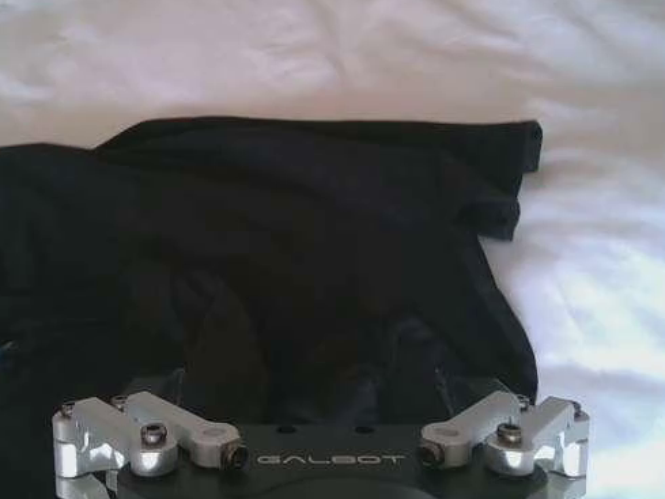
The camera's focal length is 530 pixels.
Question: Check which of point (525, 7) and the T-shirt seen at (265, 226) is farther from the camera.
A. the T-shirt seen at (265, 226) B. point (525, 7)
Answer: B

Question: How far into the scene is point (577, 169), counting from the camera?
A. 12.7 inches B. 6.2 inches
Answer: A

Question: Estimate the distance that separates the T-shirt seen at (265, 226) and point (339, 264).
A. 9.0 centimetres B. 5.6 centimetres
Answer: B

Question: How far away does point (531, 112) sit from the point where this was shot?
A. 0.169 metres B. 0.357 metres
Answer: B

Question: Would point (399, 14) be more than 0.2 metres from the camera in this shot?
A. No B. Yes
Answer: B

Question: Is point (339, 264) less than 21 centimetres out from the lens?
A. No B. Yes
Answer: A

